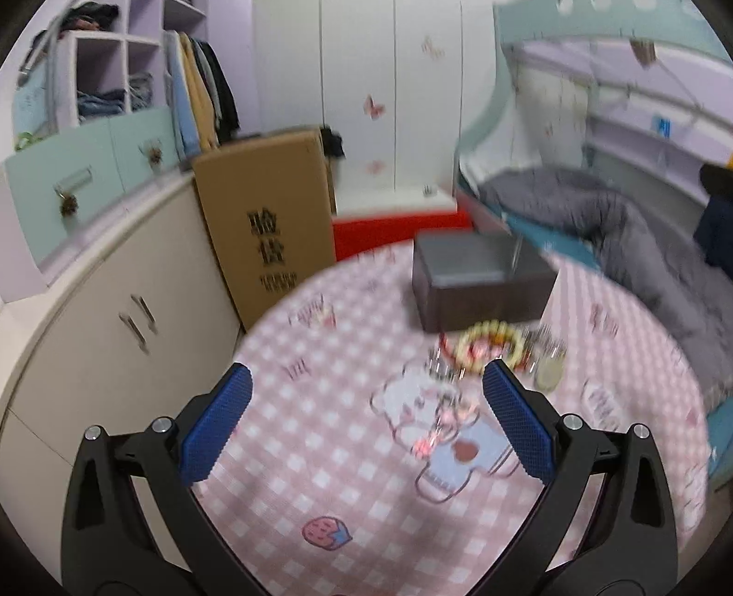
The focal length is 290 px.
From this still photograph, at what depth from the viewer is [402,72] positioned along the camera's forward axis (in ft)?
3.84

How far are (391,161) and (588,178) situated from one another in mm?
1194

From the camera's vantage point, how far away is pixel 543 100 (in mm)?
1262

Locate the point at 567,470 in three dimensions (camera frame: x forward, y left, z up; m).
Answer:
(0.045, -0.046, -0.041)

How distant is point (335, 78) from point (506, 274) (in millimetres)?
1469

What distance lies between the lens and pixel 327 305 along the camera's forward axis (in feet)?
1.08

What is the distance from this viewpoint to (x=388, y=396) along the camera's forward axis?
0.766 ft

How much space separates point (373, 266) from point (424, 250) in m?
0.11

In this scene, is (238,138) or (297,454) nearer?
(297,454)

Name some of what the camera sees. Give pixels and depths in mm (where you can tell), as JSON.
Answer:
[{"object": "thin chain", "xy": [443, 414]}, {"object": "box", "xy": [477, 285], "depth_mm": 245}, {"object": "bracelet", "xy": [491, 345]}]

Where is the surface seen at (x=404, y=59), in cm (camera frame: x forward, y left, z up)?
(112.0, -20.3, 126.3)

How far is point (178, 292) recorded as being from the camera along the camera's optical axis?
0.71 m

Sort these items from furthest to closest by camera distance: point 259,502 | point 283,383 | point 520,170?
point 520,170 > point 283,383 > point 259,502

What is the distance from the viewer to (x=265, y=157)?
0.76 meters

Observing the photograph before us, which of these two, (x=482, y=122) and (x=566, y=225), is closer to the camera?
(x=566, y=225)

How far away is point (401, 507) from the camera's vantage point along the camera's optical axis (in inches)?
6.19

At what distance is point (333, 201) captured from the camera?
1.35 metres

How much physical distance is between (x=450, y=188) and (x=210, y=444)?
1819mm
